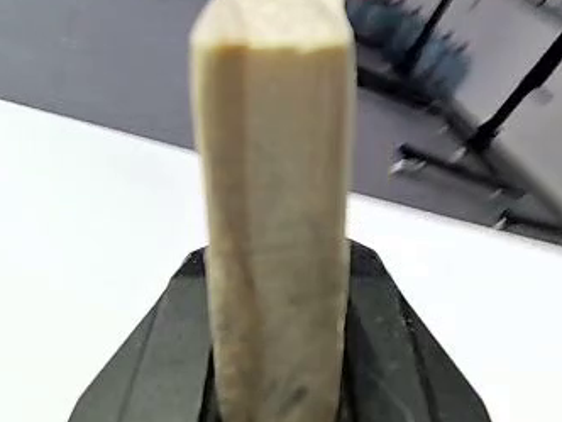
Distance of the surface at (339, 211) from the lens? (in millimetres) A rough figure will do. Just the number.
Answer: 54
What is the distance between the camera and the surface at (231, 248)? (in millimetres) A rough figure will do. Just the number.
Answer: 54
What's the distance from my viewpoint to the surface at (410, 344)? (in millimetres) A rough figure will do. Just the number.
Answer: 65
How far off is the surface at (410, 344) from the surface at (187, 407)? (in millimetres) A rough figure will do. Just the number.
Answer: 28
